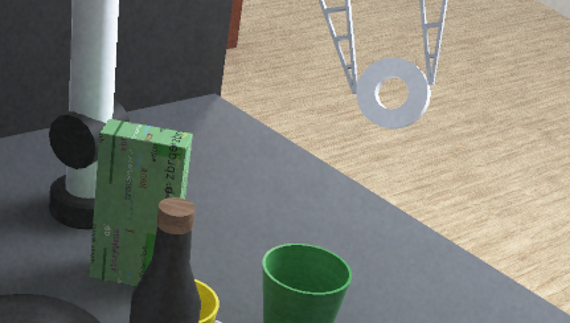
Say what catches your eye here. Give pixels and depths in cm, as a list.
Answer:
- box (134,195): 104.6 cm
- cup (296,311): 99.1 cm

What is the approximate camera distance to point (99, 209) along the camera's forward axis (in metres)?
1.059

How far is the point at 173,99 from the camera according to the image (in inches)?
60.91

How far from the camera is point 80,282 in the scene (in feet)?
3.569

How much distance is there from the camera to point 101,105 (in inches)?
44.56

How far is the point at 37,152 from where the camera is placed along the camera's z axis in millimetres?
1336

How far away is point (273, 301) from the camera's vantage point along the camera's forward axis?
100.2 cm

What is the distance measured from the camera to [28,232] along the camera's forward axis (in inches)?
45.67
